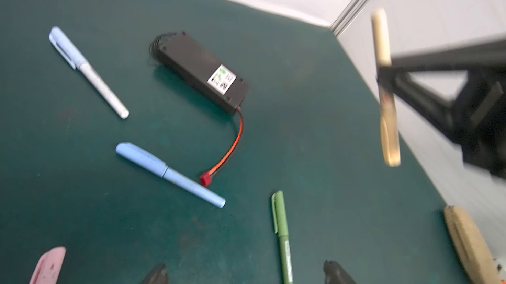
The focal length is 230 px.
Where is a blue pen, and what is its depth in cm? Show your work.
Pixel: (129, 151)
Endpoints: (118, 144), (224, 203)
Span in the image = √((224 - 118)² + (203 - 144)²) = 121 px
Physical span ≈ 13.8 cm
Distance = focal length × physical span / span in the image = 230 × 13.8 / 121 = 26.2 cm
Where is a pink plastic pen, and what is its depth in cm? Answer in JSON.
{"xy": [46, 272], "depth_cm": 18.4}
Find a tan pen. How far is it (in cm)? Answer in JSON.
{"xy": [378, 18], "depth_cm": 17.9}
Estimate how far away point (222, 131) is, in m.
0.350
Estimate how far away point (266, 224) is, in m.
0.310
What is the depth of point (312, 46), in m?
0.634
